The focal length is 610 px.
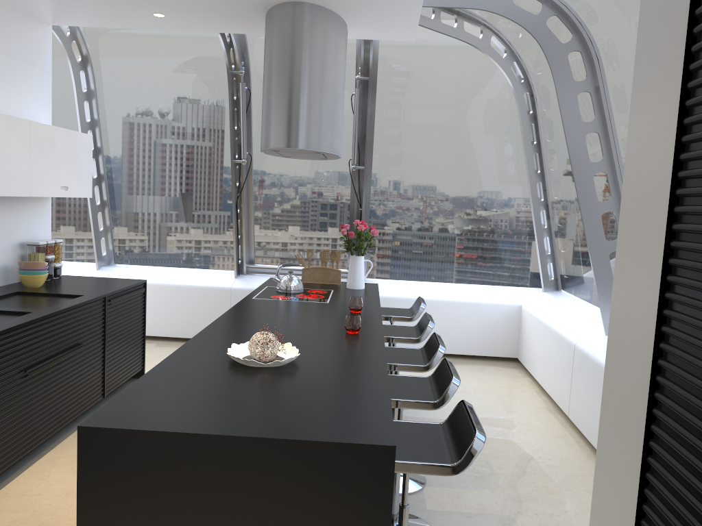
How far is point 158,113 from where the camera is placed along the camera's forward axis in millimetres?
6311

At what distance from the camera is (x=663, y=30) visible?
3.89ft

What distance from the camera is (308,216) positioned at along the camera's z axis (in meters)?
6.66

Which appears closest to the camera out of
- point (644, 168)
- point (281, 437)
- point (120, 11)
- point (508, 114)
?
point (644, 168)

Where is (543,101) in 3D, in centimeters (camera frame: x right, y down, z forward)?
(184, -154, 580)

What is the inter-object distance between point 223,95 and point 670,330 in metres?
5.77

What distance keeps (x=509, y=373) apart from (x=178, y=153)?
410cm

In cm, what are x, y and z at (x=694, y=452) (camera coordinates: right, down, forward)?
(55, 31, 98)

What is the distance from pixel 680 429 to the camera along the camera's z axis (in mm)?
1016

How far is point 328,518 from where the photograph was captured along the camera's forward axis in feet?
6.31

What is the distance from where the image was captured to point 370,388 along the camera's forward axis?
246cm

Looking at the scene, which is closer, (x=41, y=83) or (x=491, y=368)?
(x=41, y=83)

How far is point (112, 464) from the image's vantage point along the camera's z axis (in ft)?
6.32

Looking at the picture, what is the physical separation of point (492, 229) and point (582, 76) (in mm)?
2227

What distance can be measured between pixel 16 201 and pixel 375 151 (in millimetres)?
3365

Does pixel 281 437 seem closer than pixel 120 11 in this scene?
Yes

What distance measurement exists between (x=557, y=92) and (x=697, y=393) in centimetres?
382

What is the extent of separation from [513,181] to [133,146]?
13.3 ft

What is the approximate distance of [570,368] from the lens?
4649mm

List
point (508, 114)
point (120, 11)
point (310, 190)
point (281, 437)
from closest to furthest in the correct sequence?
point (281, 437) < point (120, 11) < point (508, 114) < point (310, 190)

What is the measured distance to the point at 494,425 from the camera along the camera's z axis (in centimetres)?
453

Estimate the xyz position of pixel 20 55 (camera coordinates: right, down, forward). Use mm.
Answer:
(-2459, -1542, 4519)

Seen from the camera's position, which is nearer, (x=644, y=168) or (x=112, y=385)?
(x=644, y=168)
